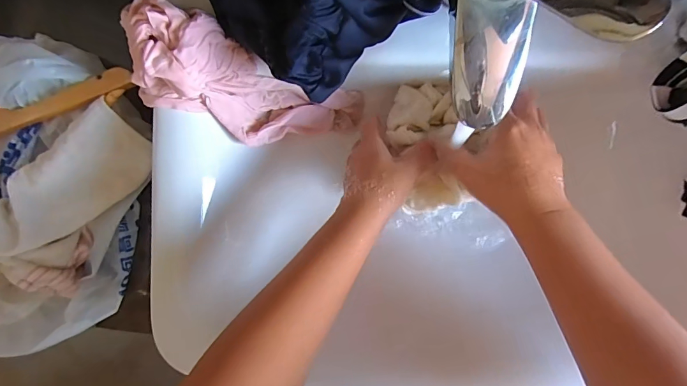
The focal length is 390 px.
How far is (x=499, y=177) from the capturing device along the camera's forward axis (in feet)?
1.039

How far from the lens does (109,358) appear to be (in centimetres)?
63.5

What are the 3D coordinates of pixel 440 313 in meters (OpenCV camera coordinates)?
(0.103, 0.130, 0.432)

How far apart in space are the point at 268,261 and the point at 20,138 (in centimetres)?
33.4

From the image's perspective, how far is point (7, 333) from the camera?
41.2cm

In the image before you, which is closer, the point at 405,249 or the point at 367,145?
the point at 367,145

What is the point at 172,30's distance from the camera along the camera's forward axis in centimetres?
31.0

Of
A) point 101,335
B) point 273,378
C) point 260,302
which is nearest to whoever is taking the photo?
point 273,378

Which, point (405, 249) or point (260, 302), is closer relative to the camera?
point (260, 302)

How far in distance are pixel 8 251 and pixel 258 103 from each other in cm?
31.7

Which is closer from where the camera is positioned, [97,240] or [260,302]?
[260,302]

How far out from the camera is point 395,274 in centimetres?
44.2

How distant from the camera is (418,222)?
45.0cm

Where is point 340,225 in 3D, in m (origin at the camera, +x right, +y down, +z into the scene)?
(-0.004, 0.026, 0.320)

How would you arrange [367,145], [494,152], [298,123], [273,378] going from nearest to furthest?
1. [273,378]
2. [494,152]
3. [367,145]
4. [298,123]

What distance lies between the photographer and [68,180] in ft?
1.357

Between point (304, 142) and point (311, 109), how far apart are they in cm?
4.1

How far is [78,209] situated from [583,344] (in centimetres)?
49.3

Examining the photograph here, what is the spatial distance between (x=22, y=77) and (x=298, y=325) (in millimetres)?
399

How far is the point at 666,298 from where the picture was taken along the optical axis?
421 mm

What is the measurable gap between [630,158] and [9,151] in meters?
0.697

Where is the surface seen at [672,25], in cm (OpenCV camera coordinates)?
(23.5, -12.0, 30.2)

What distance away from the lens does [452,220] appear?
448mm
